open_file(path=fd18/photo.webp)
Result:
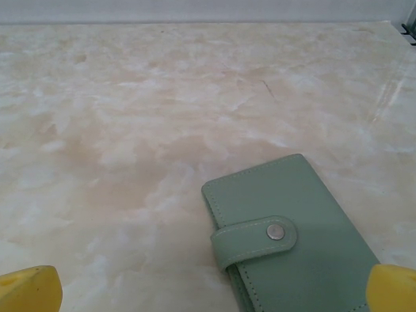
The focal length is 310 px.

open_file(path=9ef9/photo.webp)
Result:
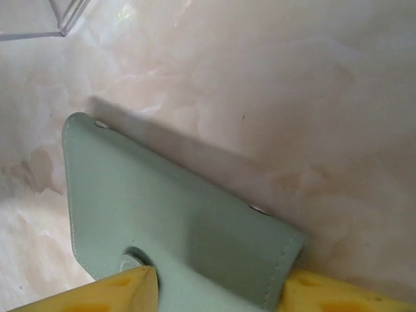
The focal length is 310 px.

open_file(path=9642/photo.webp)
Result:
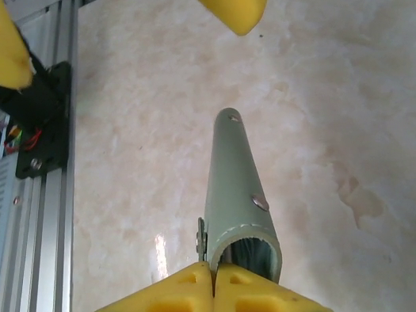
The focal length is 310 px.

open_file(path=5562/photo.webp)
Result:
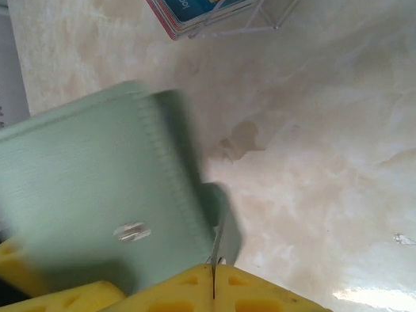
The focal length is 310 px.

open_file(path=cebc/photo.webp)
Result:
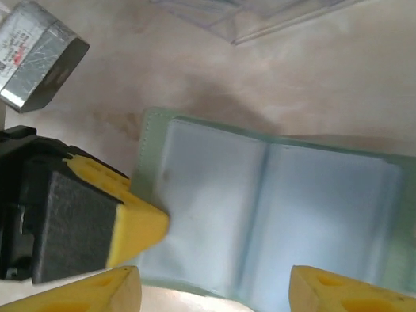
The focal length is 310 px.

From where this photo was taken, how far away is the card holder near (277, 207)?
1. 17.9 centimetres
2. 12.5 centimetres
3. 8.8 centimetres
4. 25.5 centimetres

1

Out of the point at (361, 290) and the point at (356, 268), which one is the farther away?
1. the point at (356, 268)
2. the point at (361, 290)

1

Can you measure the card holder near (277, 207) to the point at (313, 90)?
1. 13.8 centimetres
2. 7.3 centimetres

2

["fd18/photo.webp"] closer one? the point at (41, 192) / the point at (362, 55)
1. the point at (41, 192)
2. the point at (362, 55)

1

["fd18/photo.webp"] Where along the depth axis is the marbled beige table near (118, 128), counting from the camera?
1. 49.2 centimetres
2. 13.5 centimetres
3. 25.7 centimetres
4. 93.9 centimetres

3

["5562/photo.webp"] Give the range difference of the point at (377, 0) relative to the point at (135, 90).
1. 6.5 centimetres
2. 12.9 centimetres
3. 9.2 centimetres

1

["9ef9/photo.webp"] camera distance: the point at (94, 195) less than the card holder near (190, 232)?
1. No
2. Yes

1

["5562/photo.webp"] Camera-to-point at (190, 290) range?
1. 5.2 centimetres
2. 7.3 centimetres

2

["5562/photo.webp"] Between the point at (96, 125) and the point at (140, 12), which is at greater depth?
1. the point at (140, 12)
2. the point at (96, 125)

1

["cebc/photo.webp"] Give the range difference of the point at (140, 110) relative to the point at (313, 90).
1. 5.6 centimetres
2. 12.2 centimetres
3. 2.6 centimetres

1

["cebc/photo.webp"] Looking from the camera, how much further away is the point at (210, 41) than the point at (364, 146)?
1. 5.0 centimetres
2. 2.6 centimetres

1

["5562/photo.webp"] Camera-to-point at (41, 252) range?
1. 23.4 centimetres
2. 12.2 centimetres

2

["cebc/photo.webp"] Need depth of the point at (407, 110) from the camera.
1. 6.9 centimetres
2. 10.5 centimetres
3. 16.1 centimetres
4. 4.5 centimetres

3

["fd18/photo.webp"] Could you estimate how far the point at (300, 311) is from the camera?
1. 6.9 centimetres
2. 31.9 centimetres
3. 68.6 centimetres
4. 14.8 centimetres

4

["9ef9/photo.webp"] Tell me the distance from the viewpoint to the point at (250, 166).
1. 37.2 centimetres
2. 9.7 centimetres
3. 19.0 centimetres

2

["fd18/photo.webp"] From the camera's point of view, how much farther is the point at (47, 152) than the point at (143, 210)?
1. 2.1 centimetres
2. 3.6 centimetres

2

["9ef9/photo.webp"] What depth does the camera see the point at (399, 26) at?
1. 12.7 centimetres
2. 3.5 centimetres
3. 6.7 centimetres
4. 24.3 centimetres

3

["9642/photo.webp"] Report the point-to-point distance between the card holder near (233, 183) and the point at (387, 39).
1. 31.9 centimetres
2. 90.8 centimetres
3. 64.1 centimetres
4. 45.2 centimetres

1

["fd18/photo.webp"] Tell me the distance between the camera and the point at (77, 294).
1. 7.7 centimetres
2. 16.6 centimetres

2

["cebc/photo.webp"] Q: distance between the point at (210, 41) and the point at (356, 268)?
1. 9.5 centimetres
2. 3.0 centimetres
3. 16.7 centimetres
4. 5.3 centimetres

3

